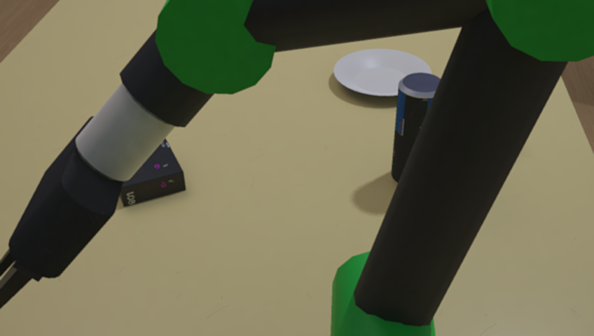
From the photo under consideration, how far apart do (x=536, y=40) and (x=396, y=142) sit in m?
0.518

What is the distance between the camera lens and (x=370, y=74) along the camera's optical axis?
1.055 m

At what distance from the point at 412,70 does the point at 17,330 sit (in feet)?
2.176

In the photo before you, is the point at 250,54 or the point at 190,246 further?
the point at 190,246

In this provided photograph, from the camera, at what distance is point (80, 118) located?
0.973 meters

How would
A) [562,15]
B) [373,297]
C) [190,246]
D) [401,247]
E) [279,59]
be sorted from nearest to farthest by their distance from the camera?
[562,15] → [401,247] → [373,297] → [190,246] → [279,59]

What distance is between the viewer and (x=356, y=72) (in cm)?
105.9

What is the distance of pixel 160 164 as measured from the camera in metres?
0.831

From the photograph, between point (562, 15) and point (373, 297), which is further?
point (373, 297)

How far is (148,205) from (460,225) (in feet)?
1.693

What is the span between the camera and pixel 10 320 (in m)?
0.676

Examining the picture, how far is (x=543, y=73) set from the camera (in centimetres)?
31.7

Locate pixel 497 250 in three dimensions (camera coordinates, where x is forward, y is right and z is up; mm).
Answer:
(746, 217, -89)

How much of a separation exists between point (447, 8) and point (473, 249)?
47.2cm

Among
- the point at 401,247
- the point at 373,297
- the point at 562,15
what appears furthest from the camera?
the point at 373,297

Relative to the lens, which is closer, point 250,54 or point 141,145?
point 250,54

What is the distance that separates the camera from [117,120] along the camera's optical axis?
16.62 inches

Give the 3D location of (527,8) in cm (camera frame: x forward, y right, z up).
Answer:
(28.5, 9.5, 6.6)

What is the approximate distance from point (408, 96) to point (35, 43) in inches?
27.81

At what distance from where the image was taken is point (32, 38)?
1181 mm

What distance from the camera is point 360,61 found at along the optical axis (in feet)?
3.521

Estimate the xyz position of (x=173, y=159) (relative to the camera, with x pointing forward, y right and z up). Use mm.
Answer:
(840, -150, 11)

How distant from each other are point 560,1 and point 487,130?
0.074m
